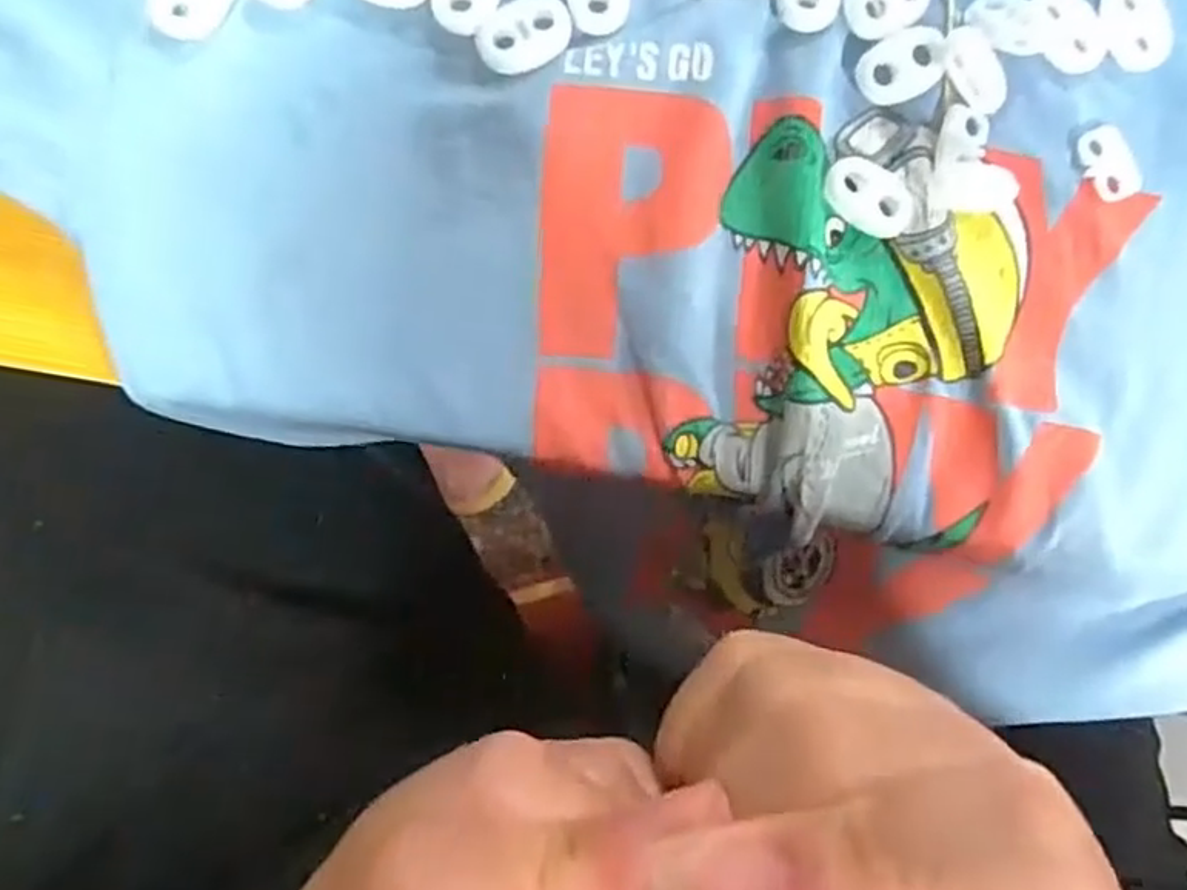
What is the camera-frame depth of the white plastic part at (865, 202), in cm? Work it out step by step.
Edge pixels: (825, 196), (914, 197)
Physical size across the line of sight ≈ 2.1 cm
Apparent size = √((914 - 825)² + (197 - 196)²) = 89 px
Focal length ≈ 940 px
Distance from the camera = focal length × physical size / apparent size = 940 × 2.1 / 89 = 22.2 cm
